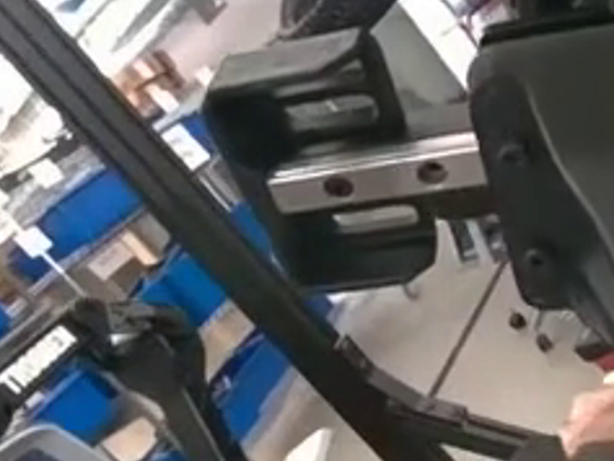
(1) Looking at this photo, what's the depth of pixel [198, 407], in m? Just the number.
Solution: 0.8
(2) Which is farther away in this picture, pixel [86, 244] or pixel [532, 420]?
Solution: pixel [86, 244]
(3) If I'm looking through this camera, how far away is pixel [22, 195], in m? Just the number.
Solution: 4.1
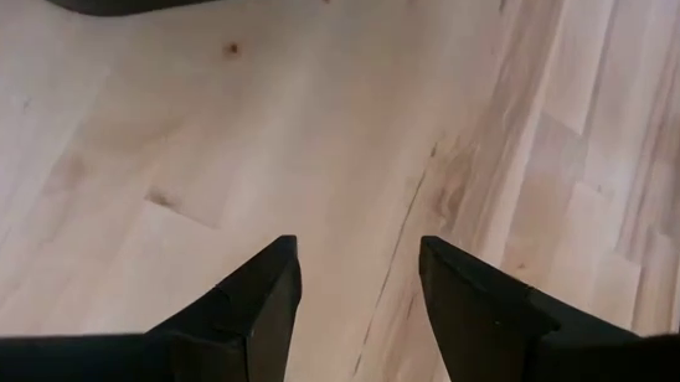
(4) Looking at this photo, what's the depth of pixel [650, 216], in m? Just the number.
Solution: 0.3
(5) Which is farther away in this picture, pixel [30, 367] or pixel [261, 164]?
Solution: pixel [261, 164]
